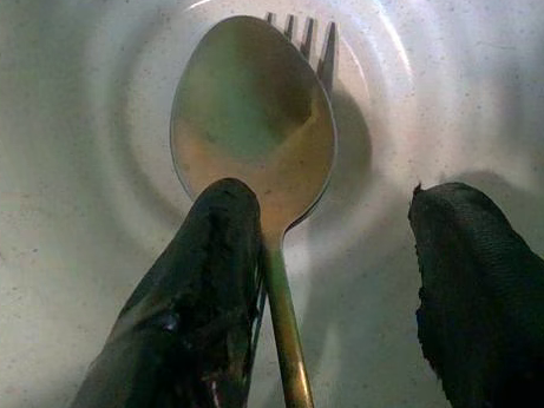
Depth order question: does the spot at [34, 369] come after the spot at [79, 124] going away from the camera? nope
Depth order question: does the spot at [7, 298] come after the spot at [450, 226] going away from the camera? yep
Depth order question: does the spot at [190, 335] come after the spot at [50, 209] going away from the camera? nope
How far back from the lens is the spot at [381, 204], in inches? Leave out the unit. 5.2
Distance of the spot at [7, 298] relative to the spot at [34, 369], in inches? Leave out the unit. 0.6
